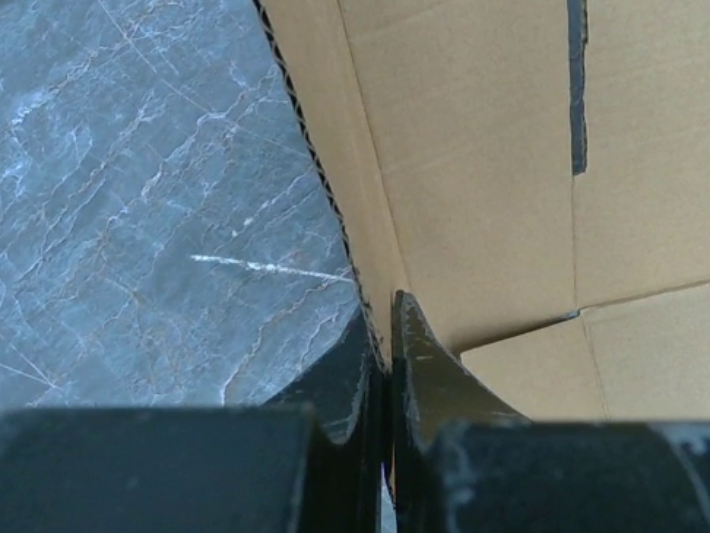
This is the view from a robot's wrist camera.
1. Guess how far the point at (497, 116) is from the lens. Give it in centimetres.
~18.1 centimetres
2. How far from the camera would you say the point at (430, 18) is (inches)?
~6.7 inches
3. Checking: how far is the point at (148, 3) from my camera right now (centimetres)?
~23.7 centimetres
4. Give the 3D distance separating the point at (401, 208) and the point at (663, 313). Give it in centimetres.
~10.3 centimetres
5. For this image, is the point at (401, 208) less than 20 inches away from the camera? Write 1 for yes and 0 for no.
1
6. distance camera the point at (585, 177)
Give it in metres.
~0.188 metres
